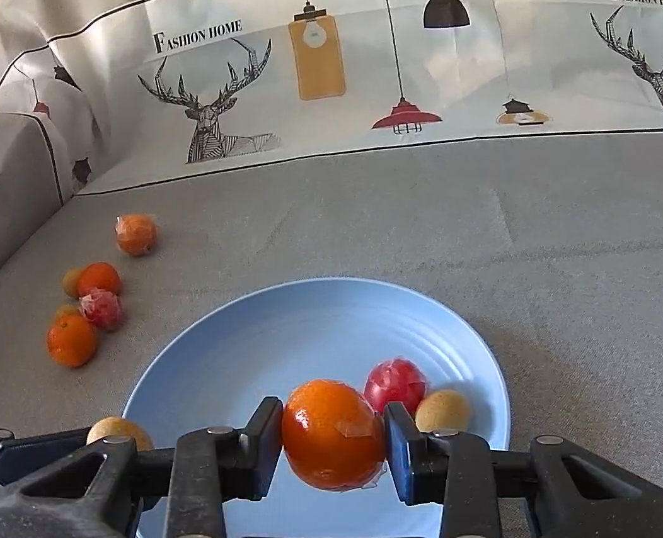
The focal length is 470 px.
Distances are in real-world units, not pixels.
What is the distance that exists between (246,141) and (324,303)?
34.1cm

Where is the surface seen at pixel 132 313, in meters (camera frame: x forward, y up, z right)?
(0.348, -0.033, -0.156)

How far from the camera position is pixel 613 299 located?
0.263 metres

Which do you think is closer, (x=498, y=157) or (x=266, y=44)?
(x=498, y=157)

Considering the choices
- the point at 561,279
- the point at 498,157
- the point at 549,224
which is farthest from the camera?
the point at 498,157

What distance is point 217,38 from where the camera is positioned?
1.833 feet

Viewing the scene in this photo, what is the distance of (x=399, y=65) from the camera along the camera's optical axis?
0.540 m

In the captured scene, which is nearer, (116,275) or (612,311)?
(612,311)

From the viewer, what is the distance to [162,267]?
15.39 inches

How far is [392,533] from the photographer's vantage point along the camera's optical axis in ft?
0.588

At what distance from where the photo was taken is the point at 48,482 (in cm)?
6.5

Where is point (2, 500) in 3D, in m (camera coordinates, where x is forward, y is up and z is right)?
(0.054, -0.035, -0.052)

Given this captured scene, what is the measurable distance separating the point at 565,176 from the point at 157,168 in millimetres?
472

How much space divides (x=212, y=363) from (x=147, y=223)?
0.191 metres

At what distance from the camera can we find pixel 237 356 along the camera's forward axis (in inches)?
10.94

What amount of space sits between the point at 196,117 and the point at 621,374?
566 millimetres

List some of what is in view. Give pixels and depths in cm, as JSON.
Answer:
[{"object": "small tan fruit", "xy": [441, 411], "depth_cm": 20.3}, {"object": "red wrapped fruit", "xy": [395, 384], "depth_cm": 21.6}, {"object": "plate", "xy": [274, 336], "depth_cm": 28.6}, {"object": "wrapped orange", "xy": [332, 435], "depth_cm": 12.3}]

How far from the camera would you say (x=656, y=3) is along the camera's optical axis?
44.0cm
